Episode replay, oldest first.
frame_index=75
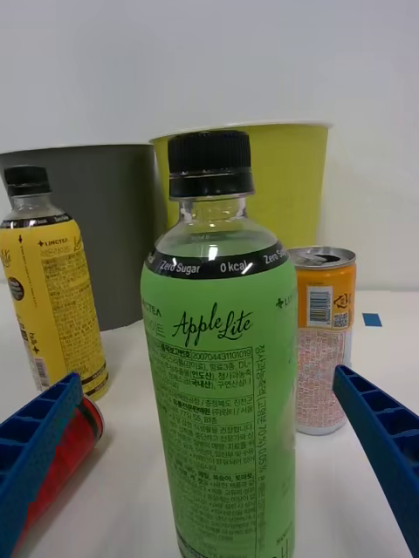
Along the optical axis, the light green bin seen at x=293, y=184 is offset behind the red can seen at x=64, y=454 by 0.126 meters.
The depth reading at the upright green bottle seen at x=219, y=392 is 0.121 meters.
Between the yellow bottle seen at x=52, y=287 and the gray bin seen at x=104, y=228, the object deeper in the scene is the gray bin.
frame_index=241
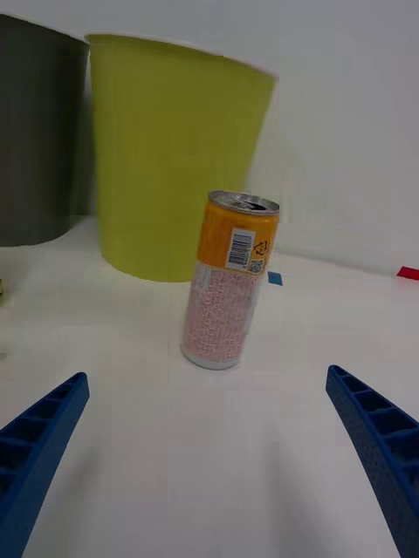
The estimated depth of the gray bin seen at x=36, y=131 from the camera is 0.357 meters.
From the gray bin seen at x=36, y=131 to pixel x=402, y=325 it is 0.467 meters.
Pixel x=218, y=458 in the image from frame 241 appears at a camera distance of 0.206 meters.
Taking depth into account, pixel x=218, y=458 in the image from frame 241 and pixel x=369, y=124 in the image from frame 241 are 0.467 meters apart.
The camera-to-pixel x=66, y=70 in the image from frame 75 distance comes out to 0.502 meters.
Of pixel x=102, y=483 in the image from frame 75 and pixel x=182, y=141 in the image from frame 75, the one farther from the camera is pixel x=102, y=483 in the image from frame 75.
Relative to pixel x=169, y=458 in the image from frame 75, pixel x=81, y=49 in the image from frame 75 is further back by 0.339 meters.
